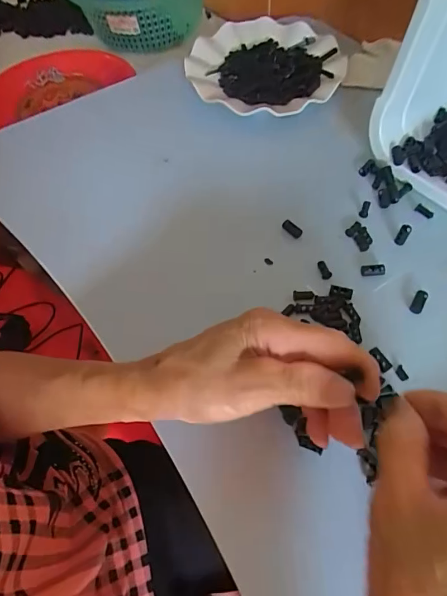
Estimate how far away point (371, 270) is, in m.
0.328
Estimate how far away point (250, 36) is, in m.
0.443
